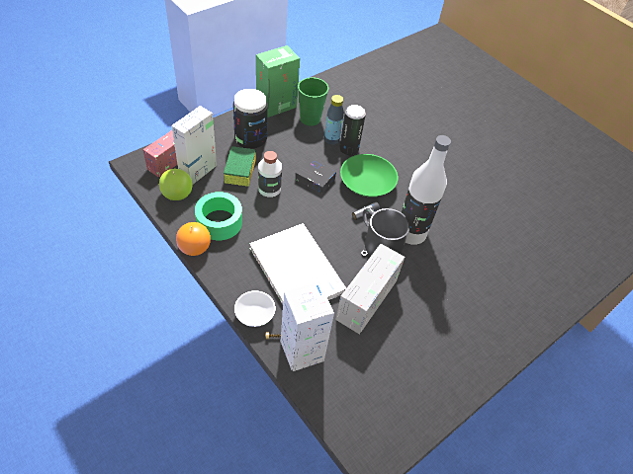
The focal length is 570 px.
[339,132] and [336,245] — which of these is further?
[339,132]

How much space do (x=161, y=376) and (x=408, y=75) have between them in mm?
1245

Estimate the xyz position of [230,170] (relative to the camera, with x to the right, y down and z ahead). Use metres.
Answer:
(-0.212, -0.165, 1.399)

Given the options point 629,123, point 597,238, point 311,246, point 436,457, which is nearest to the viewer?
point 311,246

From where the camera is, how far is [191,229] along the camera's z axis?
123.9 cm

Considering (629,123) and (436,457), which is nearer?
(629,123)

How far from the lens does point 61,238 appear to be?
213.7 centimetres

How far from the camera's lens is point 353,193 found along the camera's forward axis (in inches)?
56.61

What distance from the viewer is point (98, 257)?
2.099m

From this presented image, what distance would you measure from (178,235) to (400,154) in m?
0.646

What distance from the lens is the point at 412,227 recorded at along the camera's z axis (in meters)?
1.305

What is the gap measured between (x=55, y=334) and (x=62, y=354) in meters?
0.082

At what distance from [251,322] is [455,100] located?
3.152ft

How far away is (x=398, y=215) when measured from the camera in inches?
51.54

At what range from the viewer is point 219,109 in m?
2.614

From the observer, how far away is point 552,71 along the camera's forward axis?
5.604 ft

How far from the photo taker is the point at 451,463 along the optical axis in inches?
68.72

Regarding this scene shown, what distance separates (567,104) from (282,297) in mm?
1114

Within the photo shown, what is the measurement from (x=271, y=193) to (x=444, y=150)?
1.489 feet

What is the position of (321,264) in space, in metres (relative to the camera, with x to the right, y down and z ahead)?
(0.012, 0.061, 1.272)

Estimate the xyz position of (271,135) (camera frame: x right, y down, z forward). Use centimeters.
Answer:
(-12.3, -27.6, 154.2)

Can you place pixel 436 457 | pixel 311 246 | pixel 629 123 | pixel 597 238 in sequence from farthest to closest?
pixel 436 457 → pixel 629 123 → pixel 597 238 → pixel 311 246
